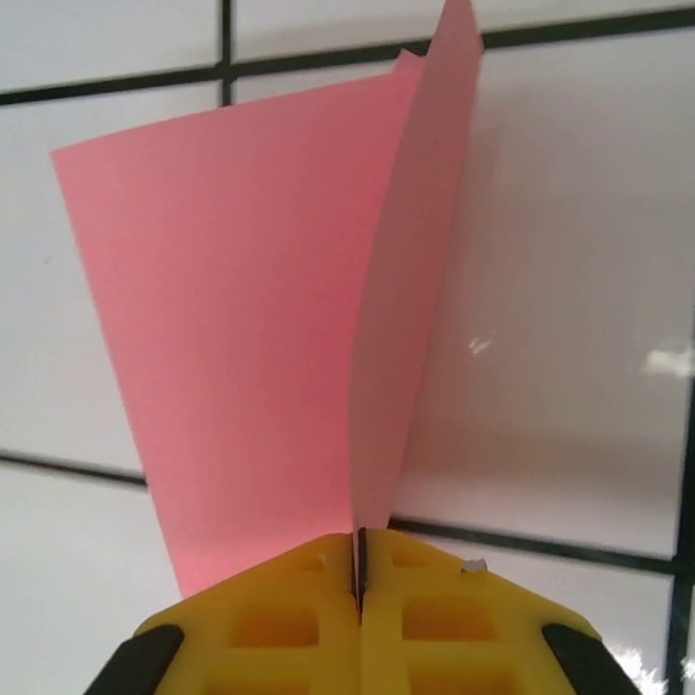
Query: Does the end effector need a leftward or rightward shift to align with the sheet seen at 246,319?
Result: Left.
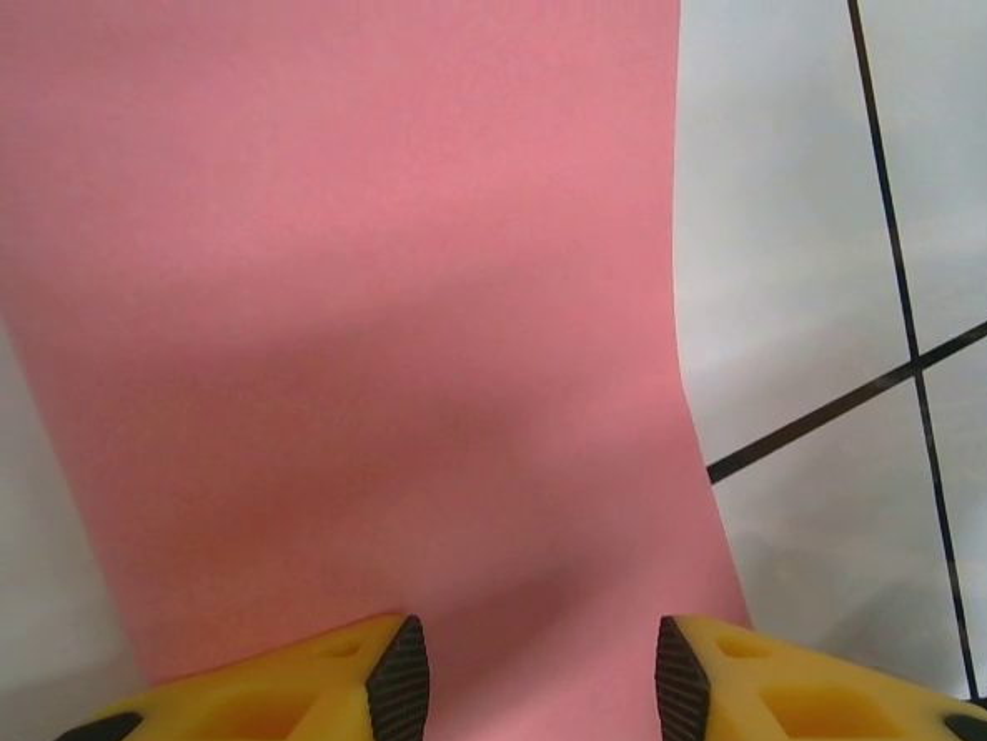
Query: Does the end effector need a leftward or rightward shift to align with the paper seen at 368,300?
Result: Left.
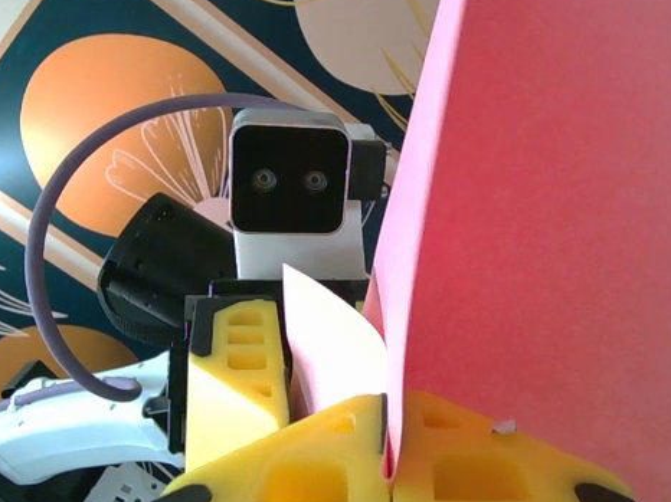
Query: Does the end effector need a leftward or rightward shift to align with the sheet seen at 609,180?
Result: Right.
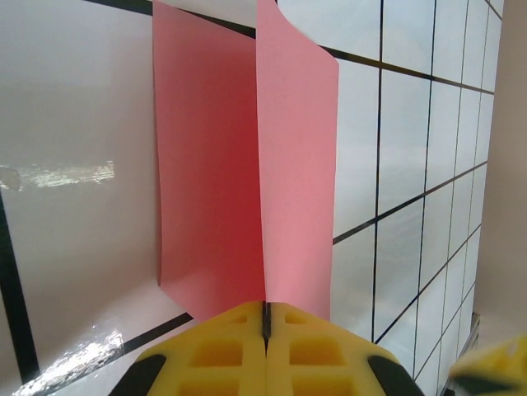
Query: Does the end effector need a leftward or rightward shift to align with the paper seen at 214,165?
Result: Left.
